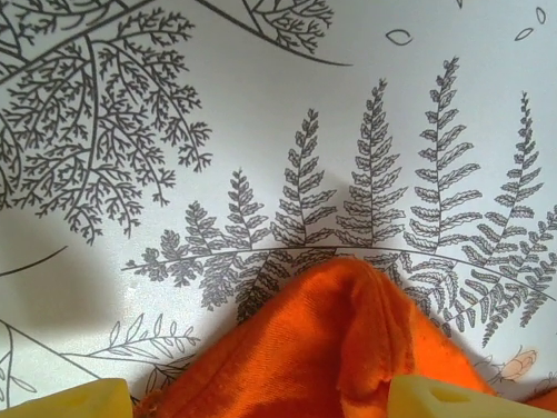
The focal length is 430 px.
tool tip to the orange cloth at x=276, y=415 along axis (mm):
14
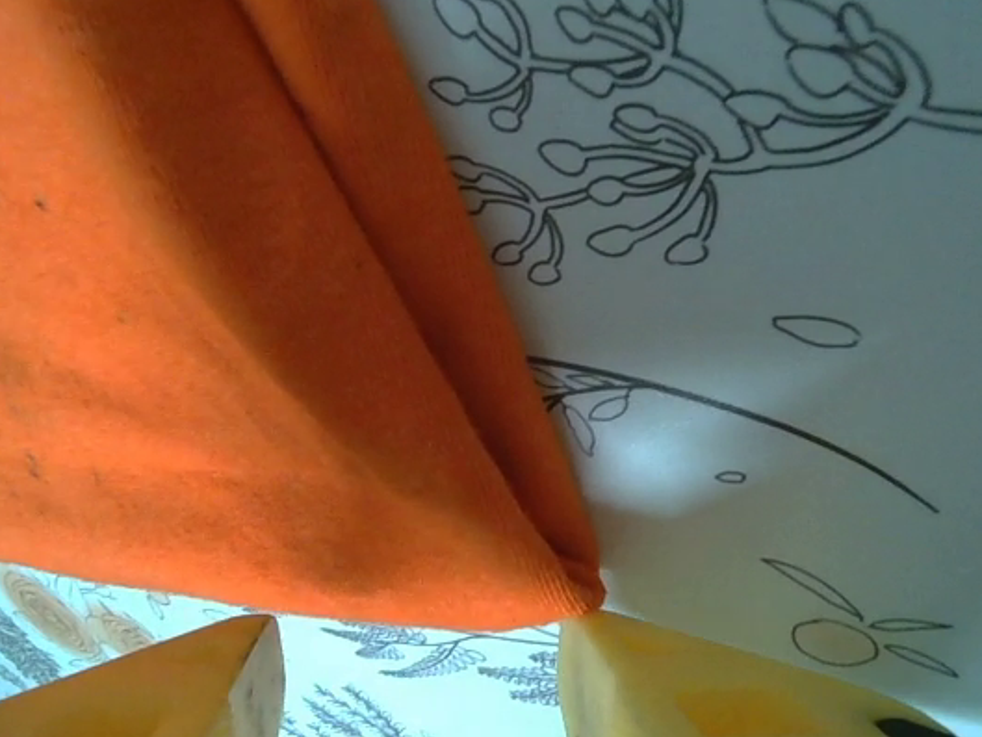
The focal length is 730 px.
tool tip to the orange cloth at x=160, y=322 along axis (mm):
19
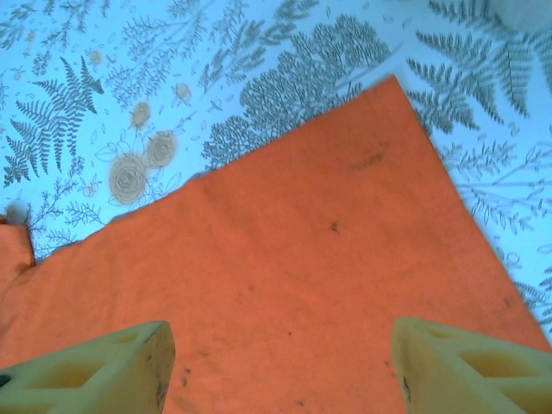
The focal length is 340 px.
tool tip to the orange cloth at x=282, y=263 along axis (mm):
128
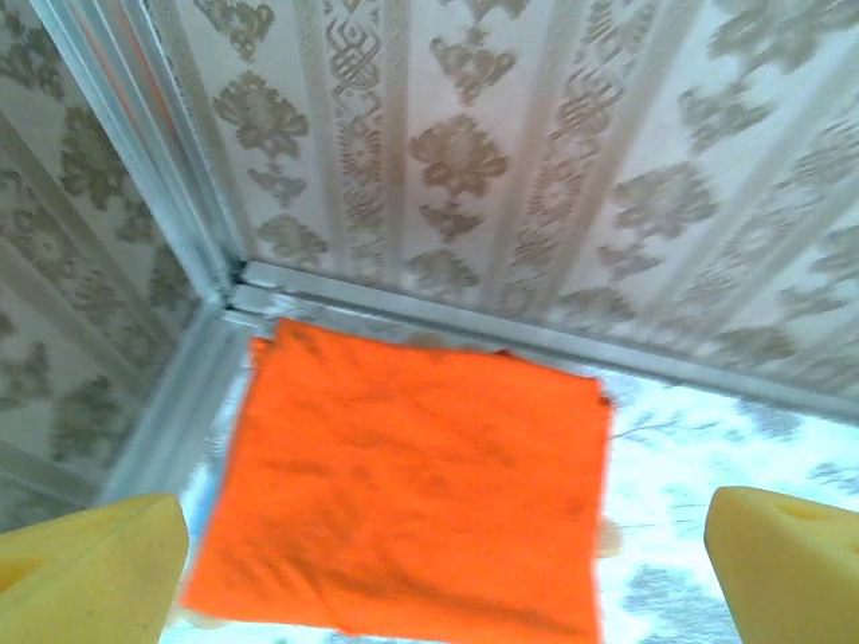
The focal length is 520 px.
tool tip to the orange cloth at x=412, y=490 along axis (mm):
204
